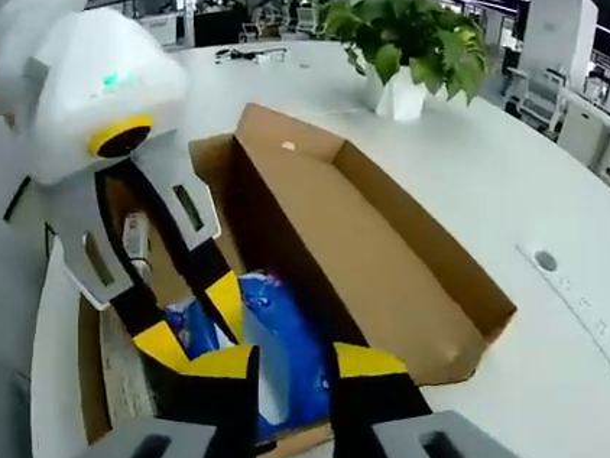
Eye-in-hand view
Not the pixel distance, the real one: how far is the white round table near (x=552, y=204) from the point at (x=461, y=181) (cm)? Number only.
20.6
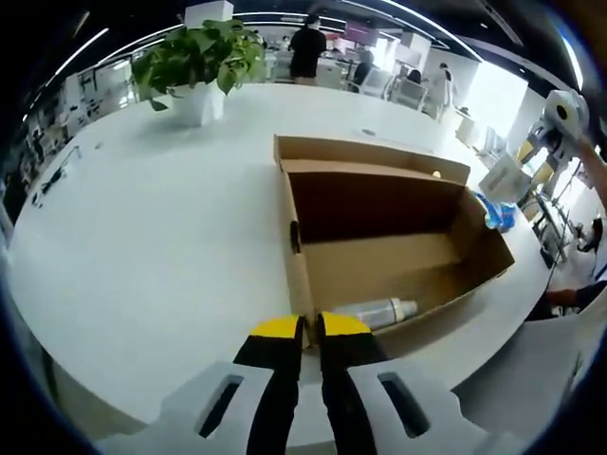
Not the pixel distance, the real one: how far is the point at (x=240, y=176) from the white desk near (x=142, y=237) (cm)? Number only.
18.6
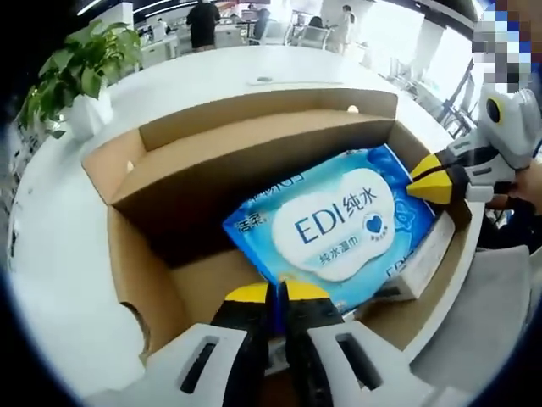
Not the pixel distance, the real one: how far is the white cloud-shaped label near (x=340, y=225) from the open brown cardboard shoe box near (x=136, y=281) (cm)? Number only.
14.5
